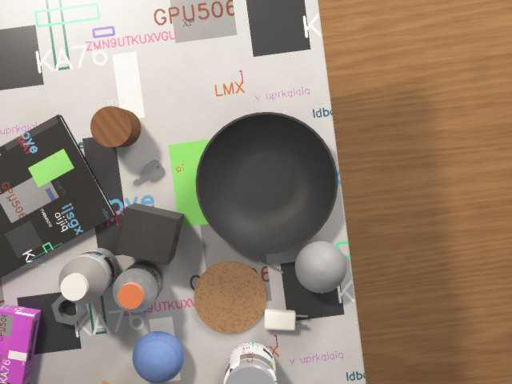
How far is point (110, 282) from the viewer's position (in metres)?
1.109

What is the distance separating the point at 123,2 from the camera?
3.774 ft

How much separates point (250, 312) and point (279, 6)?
405 millimetres

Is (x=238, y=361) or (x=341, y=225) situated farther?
(x=341, y=225)

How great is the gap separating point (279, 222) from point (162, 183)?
0.532 feet

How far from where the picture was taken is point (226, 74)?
3.789ft

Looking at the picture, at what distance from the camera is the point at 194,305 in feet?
3.827

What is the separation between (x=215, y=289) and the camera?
1.165 metres

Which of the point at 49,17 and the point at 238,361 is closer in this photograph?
the point at 238,361

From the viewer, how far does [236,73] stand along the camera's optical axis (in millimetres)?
1155

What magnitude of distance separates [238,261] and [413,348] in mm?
783

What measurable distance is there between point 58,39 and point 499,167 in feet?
3.328

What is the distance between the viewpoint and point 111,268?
1.113 metres

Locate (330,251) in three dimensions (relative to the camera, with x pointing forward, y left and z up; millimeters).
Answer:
(1110, -93, -75)

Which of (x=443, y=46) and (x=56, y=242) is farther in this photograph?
(x=443, y=46)

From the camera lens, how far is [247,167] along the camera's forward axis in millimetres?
1157

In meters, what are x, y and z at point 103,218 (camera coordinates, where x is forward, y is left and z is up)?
(1.147, 0.199, -0.034)
